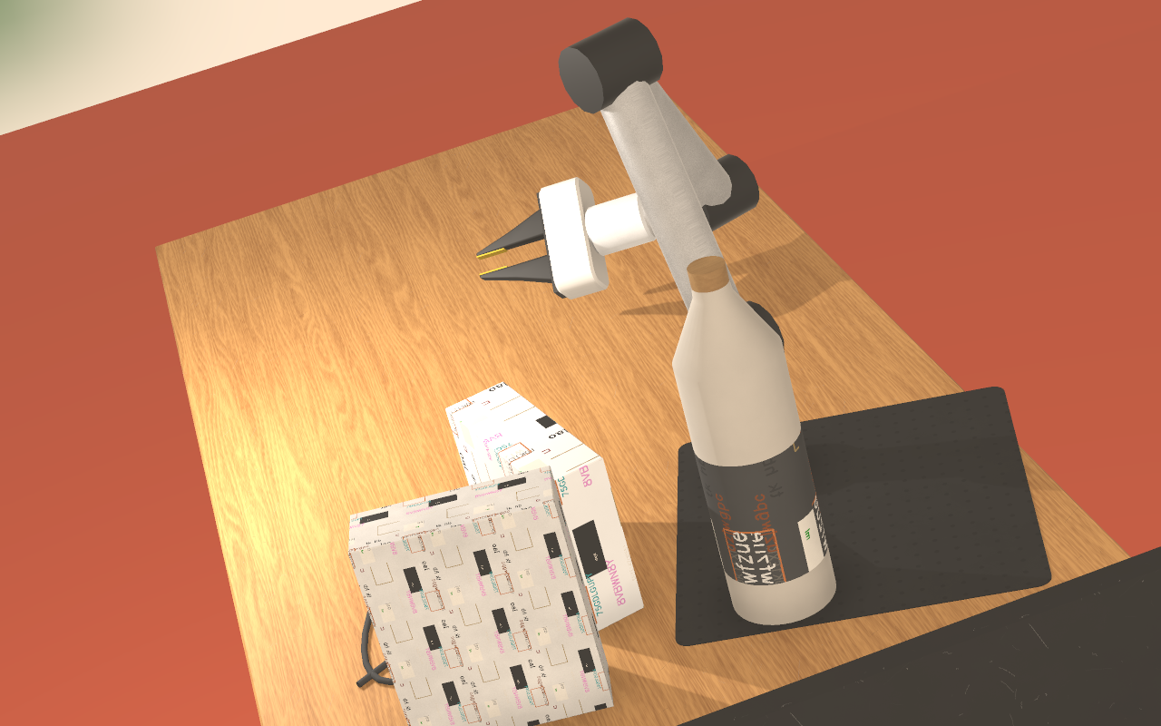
Q1. How far from the camera would you say the bottle @ (751,454) is? A rough figure will do.
A1. 1.7 m

Q2. Does the box @ (482,605) sit beyond the 3.6 m mark from the camera? Write 1 for yes and 0 for no.
A2. 0

Q3. please estimate depth for the point at (553,388)
A rough figure will do.
A3. 2.2 m

Q4. How much farther away does the point at (316,142) sit than the point at (648,418)? A rough figure will do.
A4. 3.3 m

Q5. For the point at (123,311) and the point at (1149,426), which is farther from the camera?
A5. the point at (123,311)

Q6. Could you tell me how far apart the box @ (482,605) and the point at (553,388) really are? A rough figure will do.
A6. 0.6 m

